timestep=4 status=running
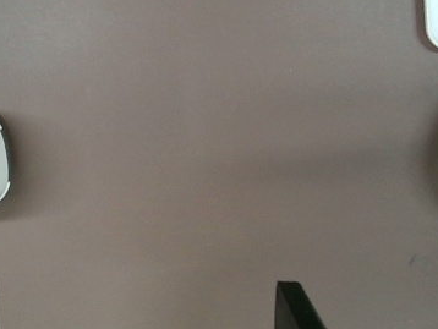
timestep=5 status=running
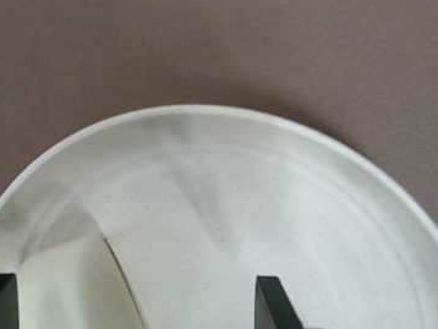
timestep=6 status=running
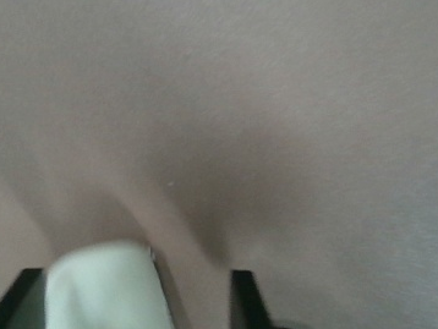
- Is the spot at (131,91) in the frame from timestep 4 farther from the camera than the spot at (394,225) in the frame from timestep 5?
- Yep.
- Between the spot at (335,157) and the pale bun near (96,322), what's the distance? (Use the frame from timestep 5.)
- 4.6 in.
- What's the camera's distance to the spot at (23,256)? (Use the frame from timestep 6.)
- 7.6 in.
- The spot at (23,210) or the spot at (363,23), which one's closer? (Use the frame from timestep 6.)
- The spot at (363,23).
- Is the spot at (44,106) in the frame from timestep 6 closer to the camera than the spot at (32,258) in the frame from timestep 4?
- Yep.
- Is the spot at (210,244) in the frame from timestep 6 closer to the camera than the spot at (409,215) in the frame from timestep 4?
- Yep.
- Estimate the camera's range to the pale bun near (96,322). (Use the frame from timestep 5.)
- 7.7 in.
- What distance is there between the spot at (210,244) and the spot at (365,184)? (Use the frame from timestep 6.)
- 2.3 in.
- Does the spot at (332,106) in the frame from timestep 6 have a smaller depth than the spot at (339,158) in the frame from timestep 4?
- Yep.
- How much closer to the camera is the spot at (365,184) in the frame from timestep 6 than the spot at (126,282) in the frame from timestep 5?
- 1.6 in.
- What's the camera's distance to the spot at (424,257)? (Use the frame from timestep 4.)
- 27.6 in.
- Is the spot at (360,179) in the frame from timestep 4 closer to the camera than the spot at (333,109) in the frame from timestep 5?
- Nope.
